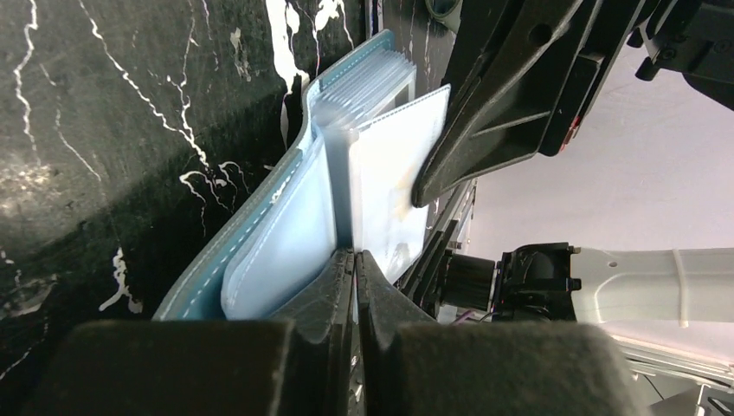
The depth of the surface at (136, 180) is 3.1 inches.
The surface at (441, 71) appears at a camera distance of 12.9 inches.
As the crow flies, the surface at (86, 383) to the surface at (160, 84) is 2.7 inches.
The photo places the surface at (160, 84) at a depth of 3.1 inches.
